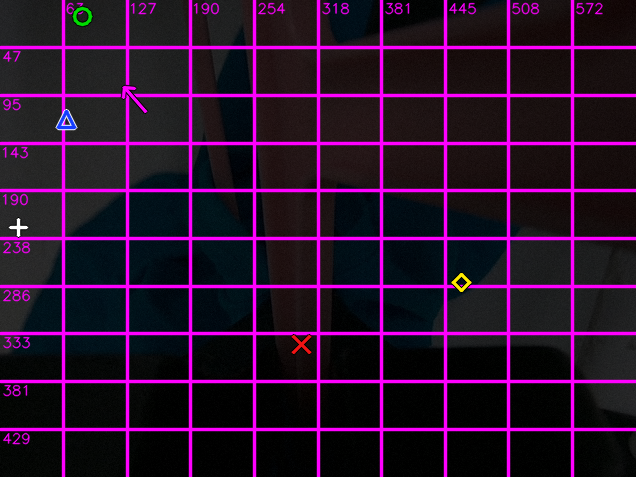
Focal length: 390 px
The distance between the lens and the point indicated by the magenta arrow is 29.7 cm.
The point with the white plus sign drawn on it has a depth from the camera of 32.8 cm.
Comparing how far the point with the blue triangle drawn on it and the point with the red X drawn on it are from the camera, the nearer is the point with the red X drawn on it.
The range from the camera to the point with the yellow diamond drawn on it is 26.8 cm.
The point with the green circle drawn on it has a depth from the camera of 29.5 cm.
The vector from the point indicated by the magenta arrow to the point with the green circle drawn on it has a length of 6.2 cm.
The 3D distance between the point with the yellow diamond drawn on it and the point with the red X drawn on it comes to 21.2 cm.
